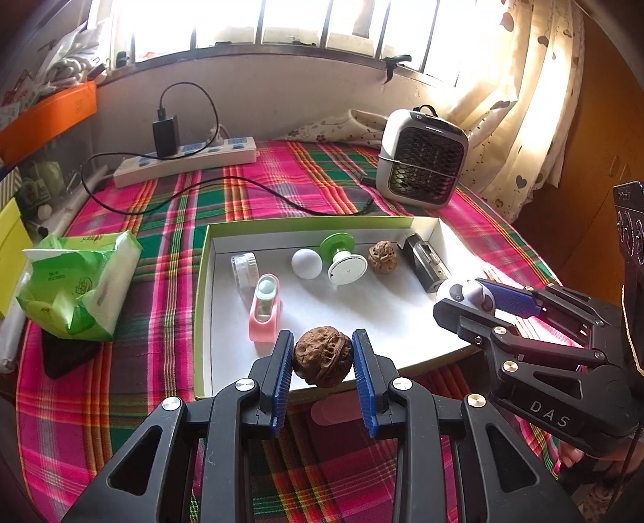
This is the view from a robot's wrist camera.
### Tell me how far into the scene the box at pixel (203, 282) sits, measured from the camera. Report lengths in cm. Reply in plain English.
The camera is separated from the box at pixel (203, 282) by 16.2 cm.

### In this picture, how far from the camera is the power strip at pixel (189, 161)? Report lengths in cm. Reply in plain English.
The depth of the power strip at pixel (189, 161) is 32.2 cm.

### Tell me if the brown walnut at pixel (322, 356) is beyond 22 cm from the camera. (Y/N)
N

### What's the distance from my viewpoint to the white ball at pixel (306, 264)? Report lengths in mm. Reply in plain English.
The white ball at pixel (306, 264) has a depth from the camera of 199 mm.

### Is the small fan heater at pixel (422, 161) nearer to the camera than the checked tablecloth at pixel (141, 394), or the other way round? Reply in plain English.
Looking at the checked tablecloth at pixel (141, 394) and the small fan heater at pixel (422, 161), what sits nearer the lens is the checked tablecloth.

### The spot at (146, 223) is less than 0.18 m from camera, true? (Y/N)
N

